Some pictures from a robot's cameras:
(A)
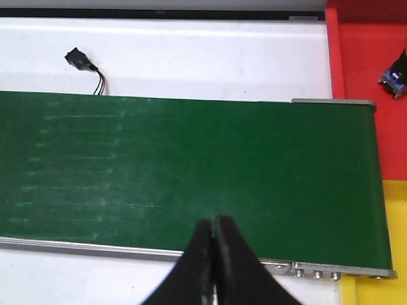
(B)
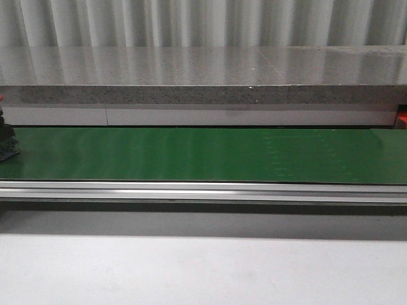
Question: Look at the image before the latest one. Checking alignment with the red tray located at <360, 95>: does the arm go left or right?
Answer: The answer is right.

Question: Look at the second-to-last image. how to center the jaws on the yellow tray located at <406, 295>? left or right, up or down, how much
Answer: 17.2 centimetres right and 15.9 centimetres down should do it.

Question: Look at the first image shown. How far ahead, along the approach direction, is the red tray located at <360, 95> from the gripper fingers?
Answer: Close to 30.1 centimetres.

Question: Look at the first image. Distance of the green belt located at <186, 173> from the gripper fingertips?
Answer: About 19.3 centimetres from the green belt located at <186, 173>.

